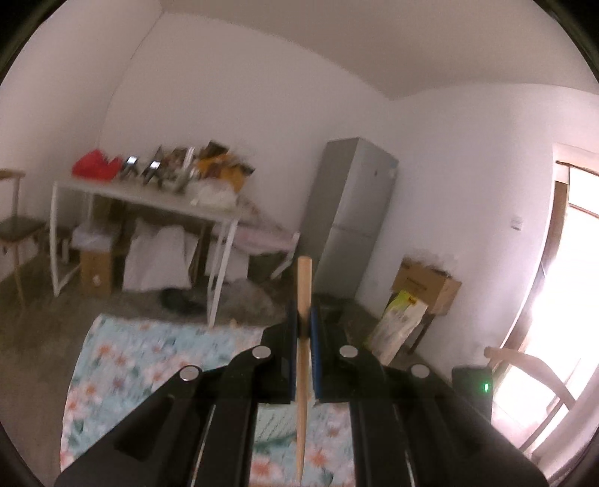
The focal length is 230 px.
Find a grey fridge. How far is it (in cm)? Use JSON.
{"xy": [354, 183], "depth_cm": 198.2}
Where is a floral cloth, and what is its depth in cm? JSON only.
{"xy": [125, 357], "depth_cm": 31.6}
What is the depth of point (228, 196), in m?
1.088
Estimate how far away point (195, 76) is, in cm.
156.6
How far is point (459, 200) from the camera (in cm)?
154.5
